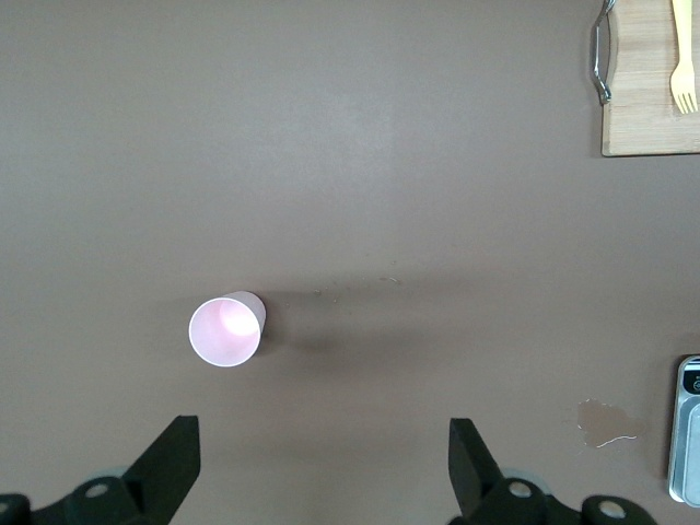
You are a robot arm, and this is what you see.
the spot at pixel (10, 284) camera depth	527 mm
the spot at pixel (248, 159) camera distance	506 mm
the spot at pixel (386, 240) ↔ the pink cup near (226, 330) distance	229 mm
